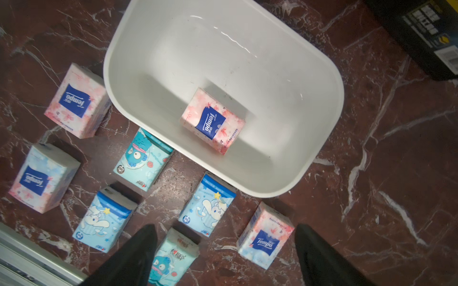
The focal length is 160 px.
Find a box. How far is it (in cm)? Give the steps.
Location: (143, 160)
Opposite edges: (126, 149), (160, 170)
Span in the image = sqrt((160 - 126)**2 + (170 - 149)**2) = 40 px
Real span ~ 5.2 cm
Distance from the camera = focal length * real span / span in the image = 160 * 5.2 / 40 = 20.8 cm
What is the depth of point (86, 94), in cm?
20.4
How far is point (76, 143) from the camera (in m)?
0.24
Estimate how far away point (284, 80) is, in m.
0.23
